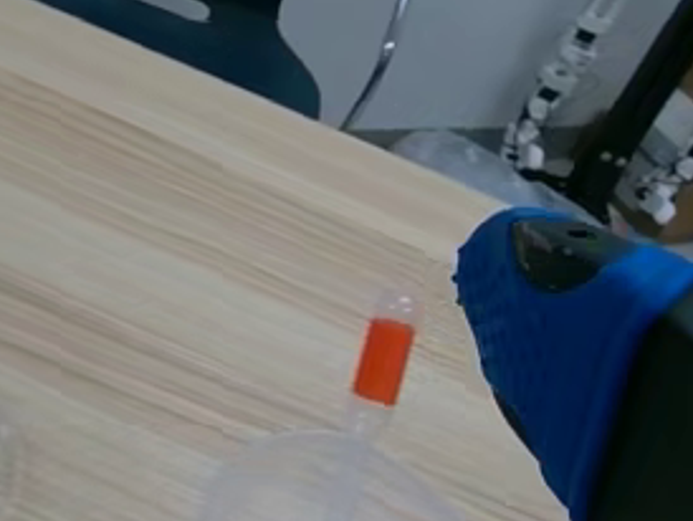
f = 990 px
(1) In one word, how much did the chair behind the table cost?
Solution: Unknown
(2) The surface at <628, 163> and the surface at <39, 175>: which of them is farther from the lens?
Solution: My answer is the surface at <628, 163>.
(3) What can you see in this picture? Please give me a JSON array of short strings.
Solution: ["wooden table", "dark chair with a metal leg", "clear plastic object with a coloured band", "round translucent object", "gripper finger with a coloured cover", "white jointed robot arm", "black post", "clear plastic sheeting", "wall"]
(4) What's the distance from my viewpoint to the surface at <585, 3>?
Solution: It's roughly 1797 mm from the lens.
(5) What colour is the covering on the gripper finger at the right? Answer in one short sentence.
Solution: The covering on the gripper finger is blue.
(6) Of the two, the point at <380, 367> and the surface at <484, 120>, which one is farther back?
Solution: The surface at <484, 120>, by depth.
(7) For the log: distance between the surface at <631, 112> and the point at <380, 367>?
Solution: ~1676 mm
